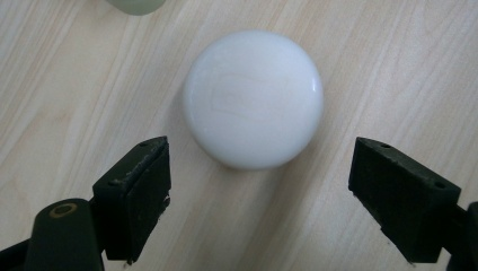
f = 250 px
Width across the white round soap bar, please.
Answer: 62 mm
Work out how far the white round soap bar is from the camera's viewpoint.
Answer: 106 mm
